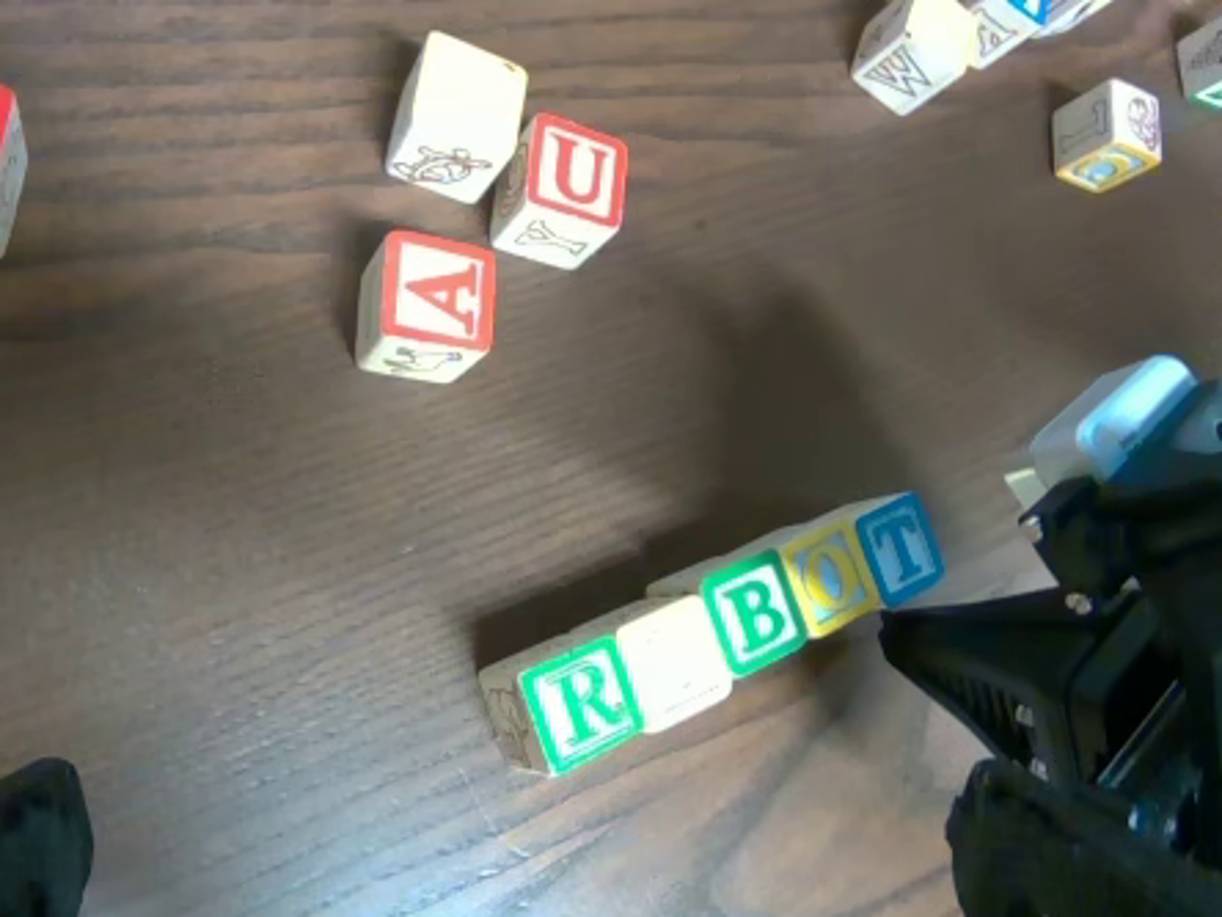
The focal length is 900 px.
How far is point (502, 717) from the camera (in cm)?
24.4
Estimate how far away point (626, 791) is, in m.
0.264
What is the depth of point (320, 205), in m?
0.258
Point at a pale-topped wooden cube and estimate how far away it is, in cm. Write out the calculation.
Location: (461, 108)
Edges: (400, 98), (513, 139)
Span in the image = sqrt((513 - 400)^2 + (139 - 98)^2) = 120 px
Actual span ≈ 3.3 cm
Depth = focal length * actual span / span in the image = 900 * 3.3 / 120 = 24.8 cm
